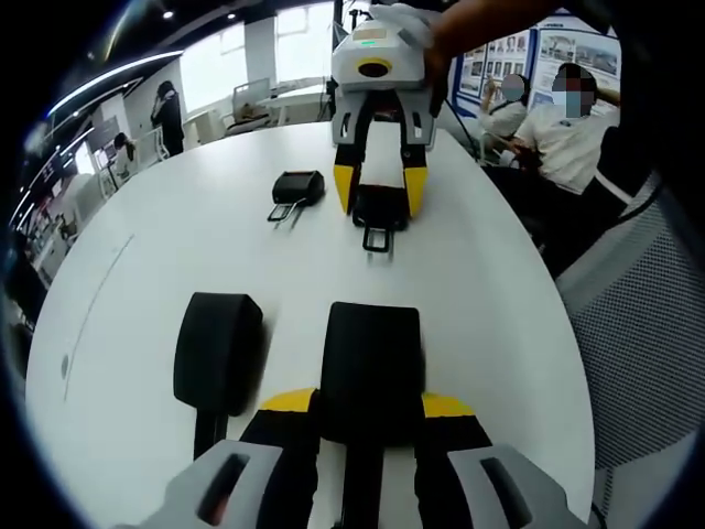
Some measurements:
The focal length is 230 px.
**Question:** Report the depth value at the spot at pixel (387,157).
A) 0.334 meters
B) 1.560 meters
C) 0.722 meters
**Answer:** A

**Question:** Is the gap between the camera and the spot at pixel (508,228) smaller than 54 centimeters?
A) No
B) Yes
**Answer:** B

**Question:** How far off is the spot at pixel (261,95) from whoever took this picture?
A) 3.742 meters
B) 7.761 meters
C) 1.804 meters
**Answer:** C

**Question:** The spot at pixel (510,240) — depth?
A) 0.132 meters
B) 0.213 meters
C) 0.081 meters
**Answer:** B

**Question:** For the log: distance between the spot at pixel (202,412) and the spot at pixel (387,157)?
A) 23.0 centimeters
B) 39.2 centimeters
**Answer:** B

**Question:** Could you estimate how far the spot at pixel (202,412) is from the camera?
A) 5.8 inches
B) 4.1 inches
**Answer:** B

